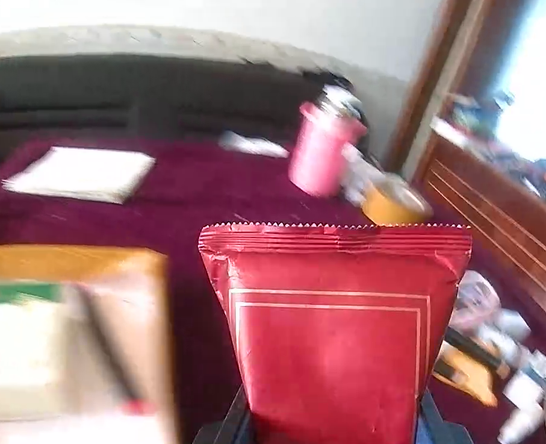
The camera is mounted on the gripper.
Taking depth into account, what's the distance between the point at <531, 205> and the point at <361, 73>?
1.15 m
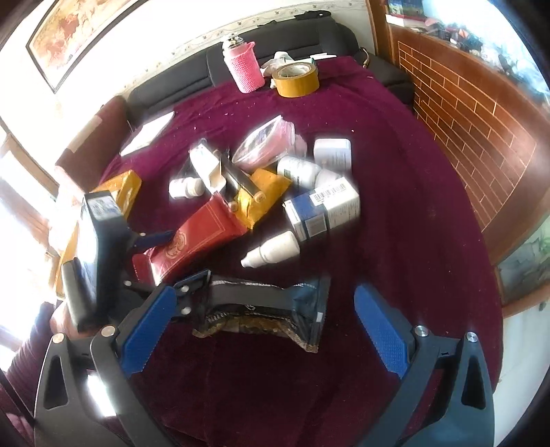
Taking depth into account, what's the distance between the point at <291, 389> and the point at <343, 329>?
0.08 m
